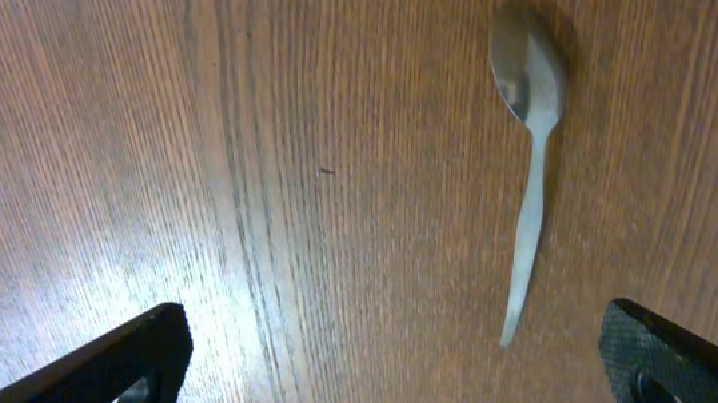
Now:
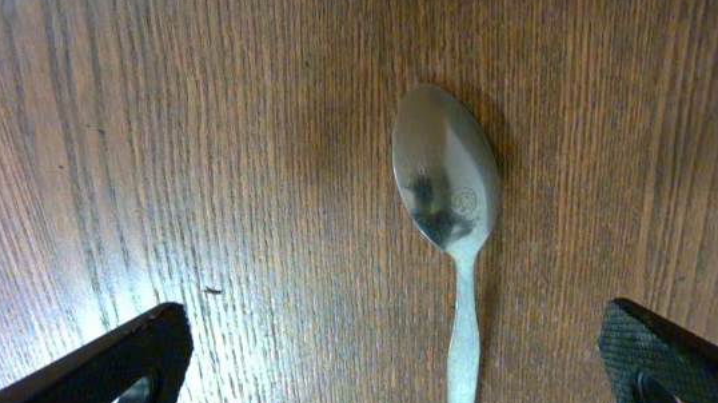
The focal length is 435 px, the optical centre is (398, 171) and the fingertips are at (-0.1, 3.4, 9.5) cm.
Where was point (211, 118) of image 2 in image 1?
[338, 25]
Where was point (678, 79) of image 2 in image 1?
out of view
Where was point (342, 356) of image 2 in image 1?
[425, 230]
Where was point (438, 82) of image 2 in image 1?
out of view
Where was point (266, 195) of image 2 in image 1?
[377, 91]
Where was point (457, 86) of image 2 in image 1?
[538, 1]
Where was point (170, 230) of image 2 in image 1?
[296, 120]
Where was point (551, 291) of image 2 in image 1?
[600, 177]
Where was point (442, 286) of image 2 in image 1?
[512, 171]
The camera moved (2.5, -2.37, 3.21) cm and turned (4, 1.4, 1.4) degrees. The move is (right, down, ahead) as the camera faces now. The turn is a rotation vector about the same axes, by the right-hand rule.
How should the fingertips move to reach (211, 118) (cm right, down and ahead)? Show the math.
Match in image 1: (338, 25)
Lens distortion: small
With the camera's turn undone = (338, 25) rotated by (-4, -1.4, -1.4) degrees = (325, 59)
Shift in x = 325 - 211 = 114 px
Pixels from centre = 325 - 398 = -73 px
Depth = (focal length · move right - pixels from centre · move ahead) / shift = (435 · 2.5 - (-73) · 3.21) / 114 = (1087.5 - (-234.33)) / 114 = 1321.83 / 114 = 11.6 cm
Right of the camera = (x - centre x) · depth / focal length = (211 - 398) · 11.6 / 435 = -5.0 cm
Down from the camera = (y - centre y) · depth / focal length = (118 - 171) · 11.6 / 435 = -1.4 cm
Offset = (right, down, depth) - fingertips = (-5.0, -1.4, 11.6) - (-0.1, 3.4, 9.5) = (-4.9, -4.8, 2.1) cm
Between the fingers? no
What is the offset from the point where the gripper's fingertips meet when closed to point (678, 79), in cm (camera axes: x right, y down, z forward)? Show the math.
Match in image 1: out of view, so can't triangulate
Depth ≈ 10.8 cm
Right of the camera = (x - centre x) · depth / focal length = (678 - 398) · 10.8 / 435 = 7.0 cm
Down from the camera = (y - centre y) · depth / focal length = (79 - 171) · 10.8 / 435 = -2.3 cm
Offset = (right, down, depth) - fingertips = (7.0, -2.3, 10.8) - (-0.1, 3.4, 9.5) = (7.1, -5.7, 1.3) cm
Between the fingers? no
